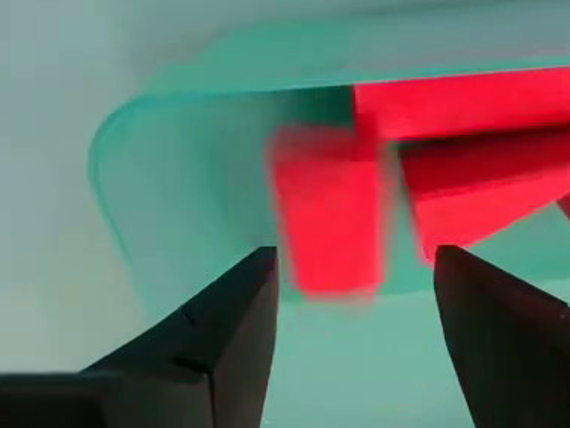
* **tool tip to the teal tray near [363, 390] along axis:** 3.1 inches.
* **gripper-frame in-plane TCP move to the red bar block near [511, 100]:** Right 1.4 inches and up 1.3 inches.
* **Cam view up-or-down from the tool axis for the teal tray:** Down.
* **forward distance from fingertips along the tool axis to the red bar block near [511, 100]:** 1.0 inches.
